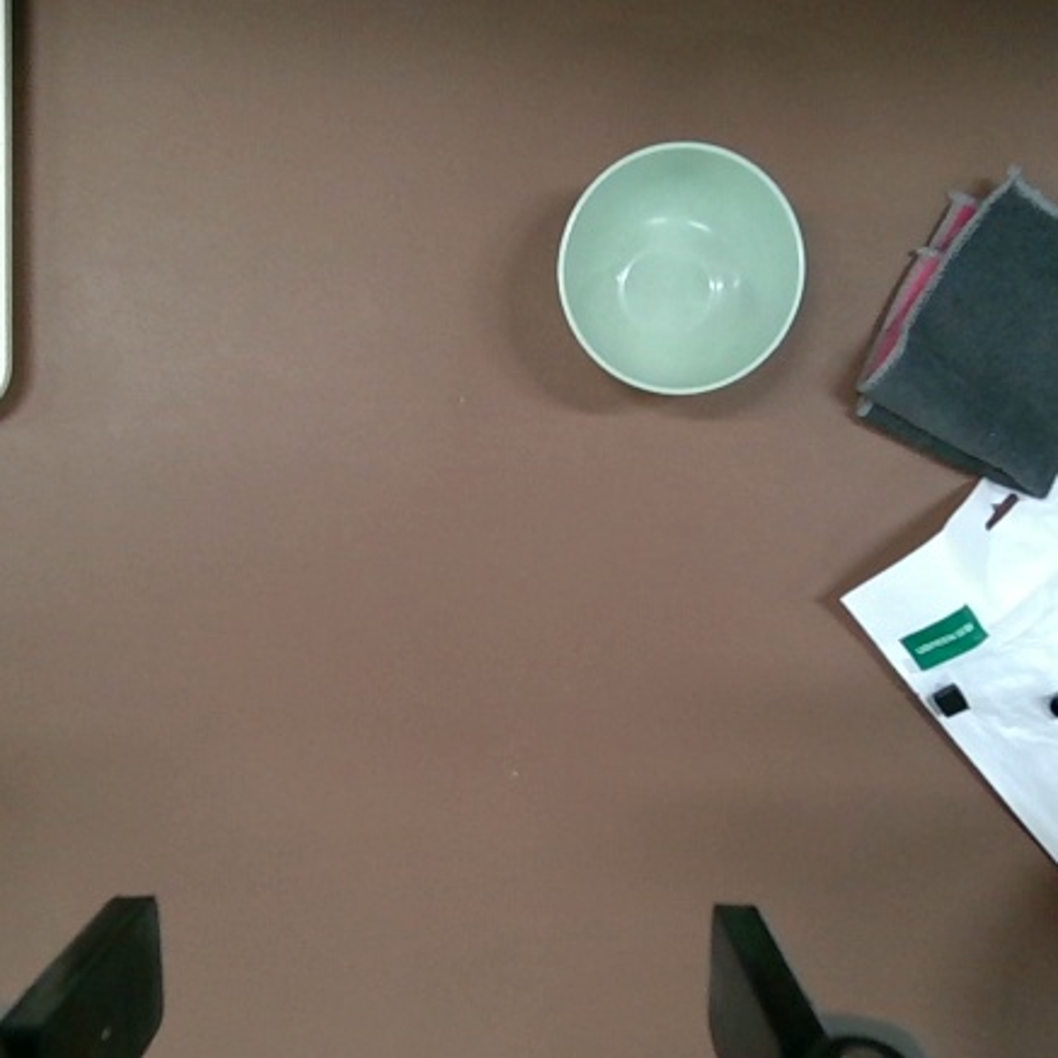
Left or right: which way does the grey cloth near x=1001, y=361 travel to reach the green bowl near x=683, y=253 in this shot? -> Left.
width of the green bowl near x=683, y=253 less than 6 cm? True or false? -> False.
